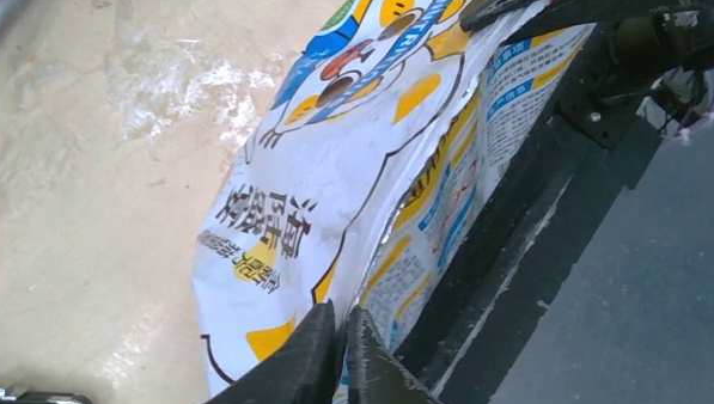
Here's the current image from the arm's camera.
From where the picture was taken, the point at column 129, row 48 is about 420 mm away.
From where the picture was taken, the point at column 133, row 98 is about 417 mm away.
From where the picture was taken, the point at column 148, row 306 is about 403 mm away.
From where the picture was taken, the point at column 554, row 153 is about 482 mm away.
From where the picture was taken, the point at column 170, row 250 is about 411 mm away.
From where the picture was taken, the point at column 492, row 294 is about 456 mm away.
